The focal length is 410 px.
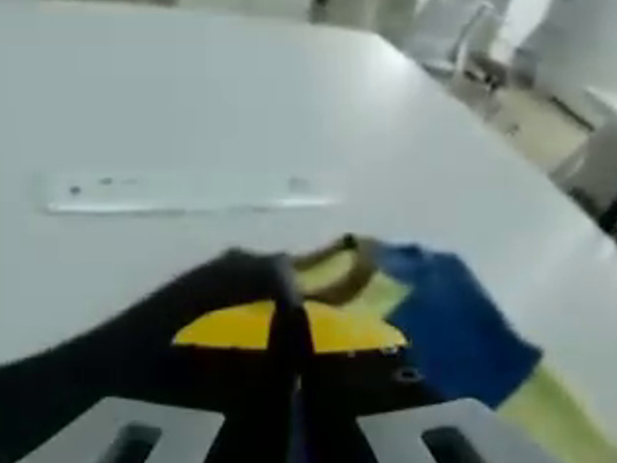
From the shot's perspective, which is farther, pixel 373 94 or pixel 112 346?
pixel 373 94

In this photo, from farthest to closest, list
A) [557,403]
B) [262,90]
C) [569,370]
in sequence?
1. [262,90]
2. [569,370]
3. [557,403]

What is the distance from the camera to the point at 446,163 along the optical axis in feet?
1.876

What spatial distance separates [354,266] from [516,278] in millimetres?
203

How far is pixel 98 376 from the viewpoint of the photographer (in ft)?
0.752

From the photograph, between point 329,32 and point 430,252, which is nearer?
point 430,252

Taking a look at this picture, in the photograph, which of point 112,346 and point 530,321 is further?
point 530,321

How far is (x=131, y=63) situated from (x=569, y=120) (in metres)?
4.577

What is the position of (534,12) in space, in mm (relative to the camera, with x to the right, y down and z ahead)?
(2419, -2106, 3426)

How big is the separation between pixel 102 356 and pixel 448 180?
1.517 feet

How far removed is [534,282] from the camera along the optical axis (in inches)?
16.84

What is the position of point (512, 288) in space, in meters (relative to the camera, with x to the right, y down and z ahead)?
(0.218, 0.071, 0.411)

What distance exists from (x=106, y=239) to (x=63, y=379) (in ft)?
0.419

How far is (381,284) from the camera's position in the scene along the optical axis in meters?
0.361

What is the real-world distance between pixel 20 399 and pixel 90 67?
17.89 inches

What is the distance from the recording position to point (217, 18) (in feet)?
2.491

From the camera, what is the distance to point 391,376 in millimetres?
80

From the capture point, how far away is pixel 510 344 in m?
0.334

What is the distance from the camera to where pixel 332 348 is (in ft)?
0.302

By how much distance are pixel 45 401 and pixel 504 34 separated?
4314mm

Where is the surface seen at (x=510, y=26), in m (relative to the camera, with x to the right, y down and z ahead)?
(2.071, -1.911, 3.423)

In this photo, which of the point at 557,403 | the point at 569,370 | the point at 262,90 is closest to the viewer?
the point at 557,403

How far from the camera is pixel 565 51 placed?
3.636 metres
